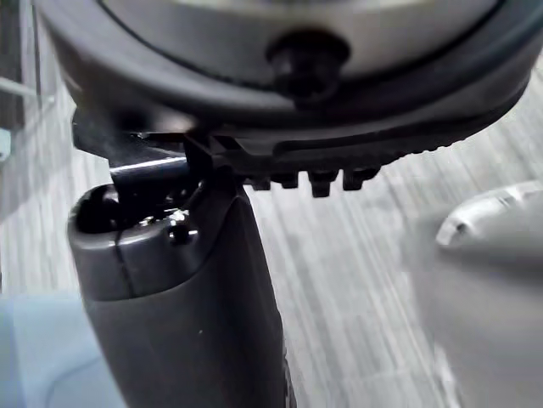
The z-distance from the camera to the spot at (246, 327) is 0.063 meters.
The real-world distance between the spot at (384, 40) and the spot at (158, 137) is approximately 0.046 meters.
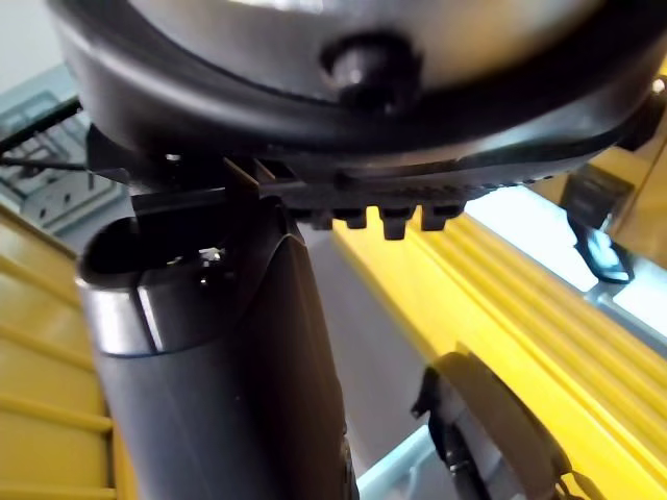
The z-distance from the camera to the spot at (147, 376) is 0.056 meters.
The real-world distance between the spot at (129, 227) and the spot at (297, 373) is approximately 0.048 meters.
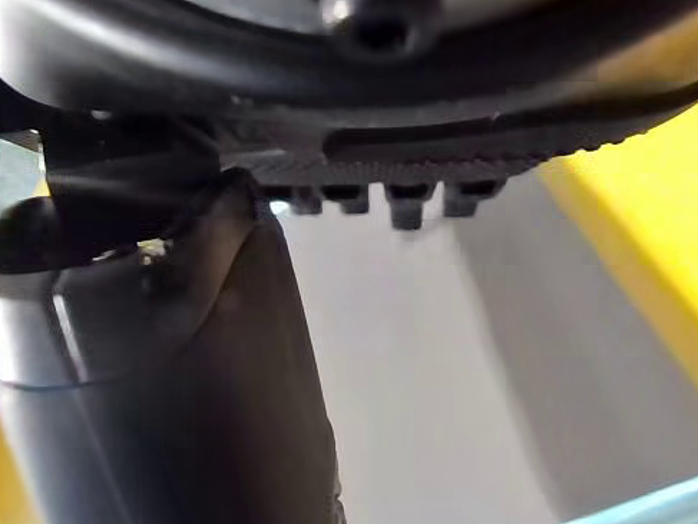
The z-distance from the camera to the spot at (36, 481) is 0.062 meters.
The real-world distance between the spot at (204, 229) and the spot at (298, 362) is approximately 0.034 meters.
